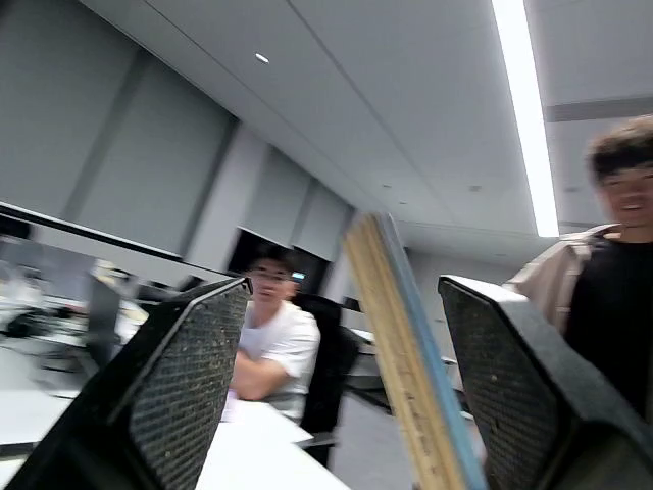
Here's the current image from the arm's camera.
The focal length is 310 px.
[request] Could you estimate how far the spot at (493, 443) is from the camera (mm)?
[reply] It's 69 mm away.
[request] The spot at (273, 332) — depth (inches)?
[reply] Its depth is about 44.6 in.
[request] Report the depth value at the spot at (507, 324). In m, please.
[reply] 0.062 m or so.
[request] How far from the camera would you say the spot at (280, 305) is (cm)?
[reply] Maybe 118.7 cm.
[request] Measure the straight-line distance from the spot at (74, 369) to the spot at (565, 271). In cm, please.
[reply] ~132.1 cm
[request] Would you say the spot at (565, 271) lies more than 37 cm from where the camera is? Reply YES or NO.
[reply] YES
